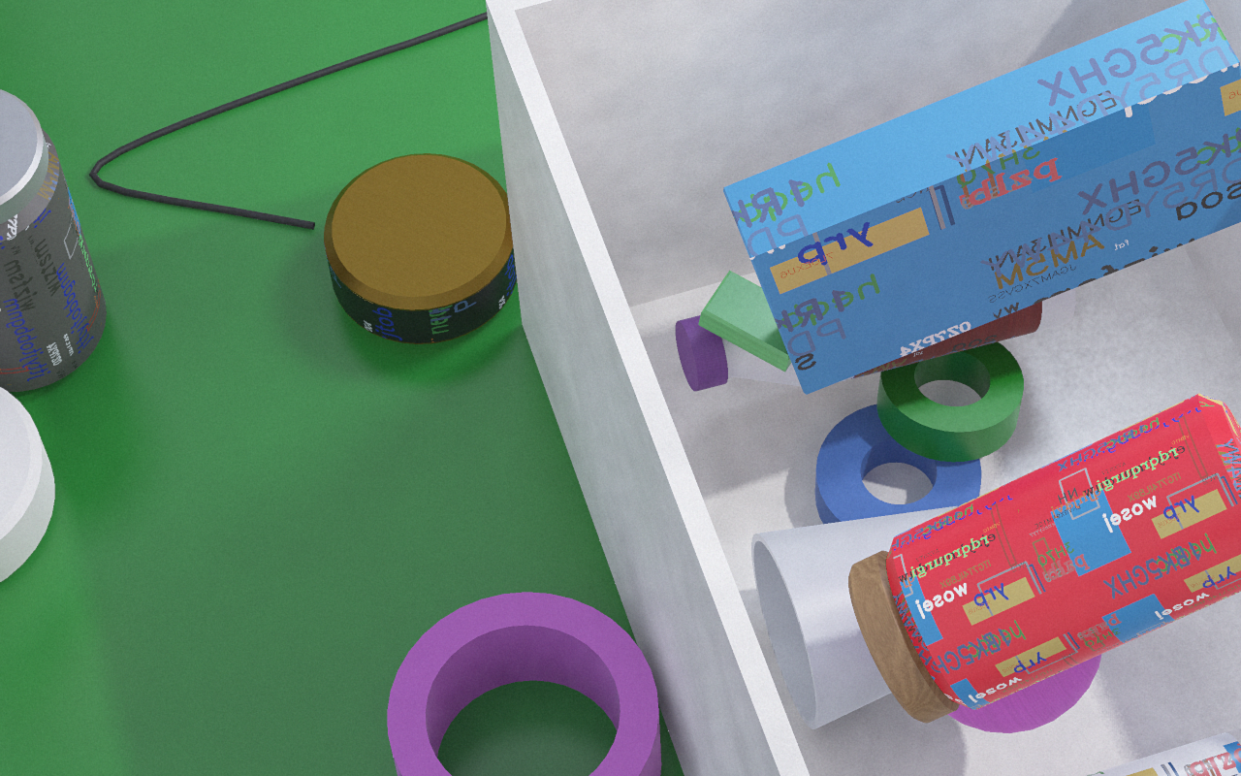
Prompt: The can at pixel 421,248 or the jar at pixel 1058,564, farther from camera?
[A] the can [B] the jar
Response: [A] the can

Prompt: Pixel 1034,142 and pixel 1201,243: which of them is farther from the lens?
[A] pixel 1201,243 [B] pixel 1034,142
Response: [A] pixel 1201,243

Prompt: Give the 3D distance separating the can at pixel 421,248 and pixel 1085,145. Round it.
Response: 1 foot

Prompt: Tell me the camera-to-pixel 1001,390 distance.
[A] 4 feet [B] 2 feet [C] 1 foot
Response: [A] 4 feet

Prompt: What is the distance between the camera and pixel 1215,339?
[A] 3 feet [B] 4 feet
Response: [B] 4 feet

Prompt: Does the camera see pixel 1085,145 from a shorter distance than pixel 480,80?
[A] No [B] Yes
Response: [B] Yes

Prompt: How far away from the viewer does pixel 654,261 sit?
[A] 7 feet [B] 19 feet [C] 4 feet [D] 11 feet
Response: [C] 4 feet

